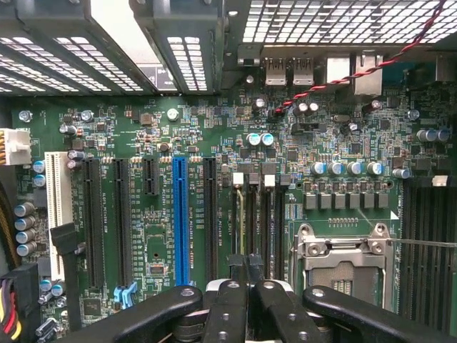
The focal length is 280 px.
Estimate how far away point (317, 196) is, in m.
0.202
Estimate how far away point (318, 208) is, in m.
0.204
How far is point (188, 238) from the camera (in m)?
0.202
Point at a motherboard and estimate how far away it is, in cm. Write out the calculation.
Pixel: (170, 185)
Edges: (18, 216), (411, 195)
Size in the image = √((411 - 18)² + (216 - 195)²) = 394 px
Actual size ≈ 27.7 cm
Distance from the camera = focal length · actual size / size in the image = 280 · 27.7 / 394 = 19.7 cm
